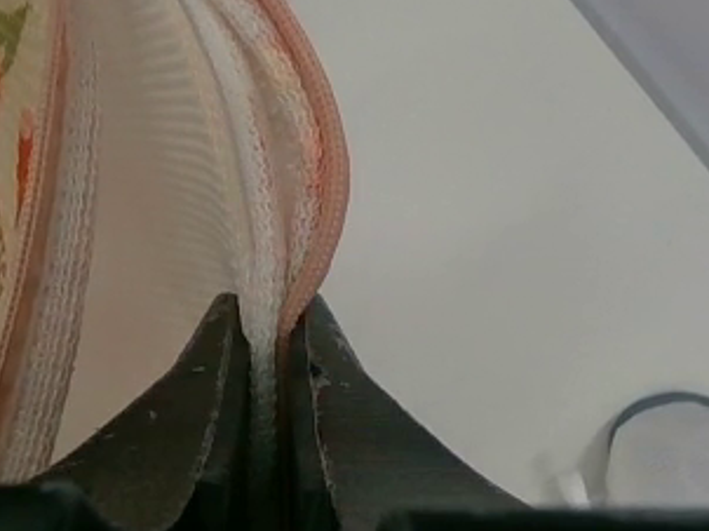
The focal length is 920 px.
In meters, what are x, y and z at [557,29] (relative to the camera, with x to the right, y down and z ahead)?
(0.134, -0.157, 0.608)

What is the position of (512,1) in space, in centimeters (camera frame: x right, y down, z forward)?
(10.4, -17.4, 60.2)

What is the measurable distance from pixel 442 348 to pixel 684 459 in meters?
0.128

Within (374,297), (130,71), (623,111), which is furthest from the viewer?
(623,111)

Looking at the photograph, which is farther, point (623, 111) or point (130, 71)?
point (623, 111)

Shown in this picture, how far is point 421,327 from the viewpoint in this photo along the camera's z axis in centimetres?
48.6

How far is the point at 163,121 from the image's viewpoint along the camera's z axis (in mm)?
134

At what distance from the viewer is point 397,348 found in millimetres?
476

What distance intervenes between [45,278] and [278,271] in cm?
4.1

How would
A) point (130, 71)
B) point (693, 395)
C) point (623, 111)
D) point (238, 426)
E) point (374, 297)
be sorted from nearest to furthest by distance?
point (238, 426), point (130, 71), point (374, 297), point (693, 395), point (623, 111)

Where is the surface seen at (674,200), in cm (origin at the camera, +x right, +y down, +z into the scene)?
(20.2, -4.2, 59.2)

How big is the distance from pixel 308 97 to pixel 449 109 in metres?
0.428

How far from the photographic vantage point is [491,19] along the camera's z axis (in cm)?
58.9

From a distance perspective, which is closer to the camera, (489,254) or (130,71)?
(130,71)

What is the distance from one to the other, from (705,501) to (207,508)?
16.47 inches

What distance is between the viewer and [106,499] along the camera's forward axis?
73 millimetres

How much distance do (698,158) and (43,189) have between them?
558 mm

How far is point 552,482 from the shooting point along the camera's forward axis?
48.5 centimetres

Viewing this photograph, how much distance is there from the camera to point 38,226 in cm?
13.8

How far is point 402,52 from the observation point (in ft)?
1.800

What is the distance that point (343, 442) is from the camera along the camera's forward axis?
89 mm

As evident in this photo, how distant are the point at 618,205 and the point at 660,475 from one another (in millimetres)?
177
